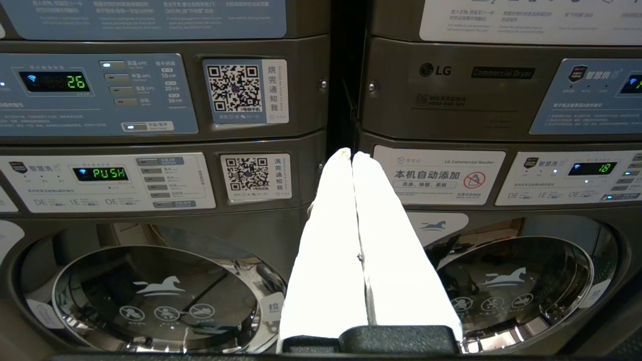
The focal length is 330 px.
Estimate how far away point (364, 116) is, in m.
0.465
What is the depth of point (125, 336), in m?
0.752
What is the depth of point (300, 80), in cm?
41.0
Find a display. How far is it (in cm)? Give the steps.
Pixel: (41, 80)
Opposite edges: (23, 81), (86, 81)
Size in the image = 86 - 23 = 63 px
Real size ≈ 7.1 cm
Depth = focal length · real size / size in the image = 330 · 7.1 / 63 = 37.2 cm
